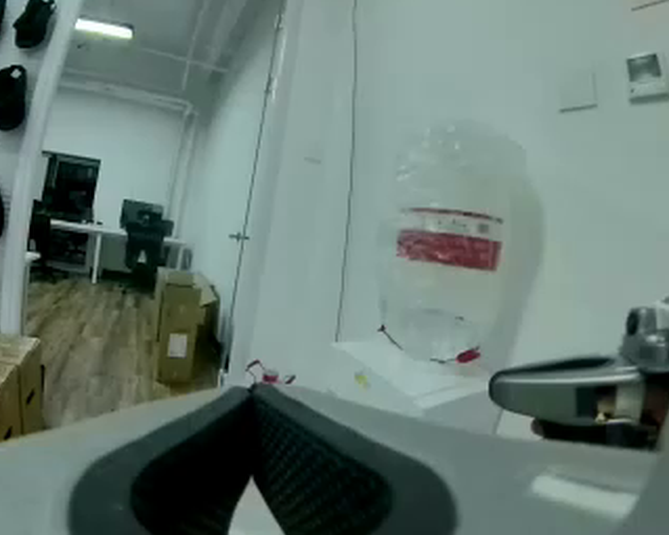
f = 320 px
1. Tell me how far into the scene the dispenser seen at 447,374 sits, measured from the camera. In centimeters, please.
Approximately 63.7 cm
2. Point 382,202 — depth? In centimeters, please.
Approximately 105.7 cm
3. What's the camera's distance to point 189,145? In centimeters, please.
Approximately 426.9 cm
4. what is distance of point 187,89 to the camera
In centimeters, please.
Approximately 387.6 cm
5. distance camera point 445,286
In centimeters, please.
Approximately 59.8 cm
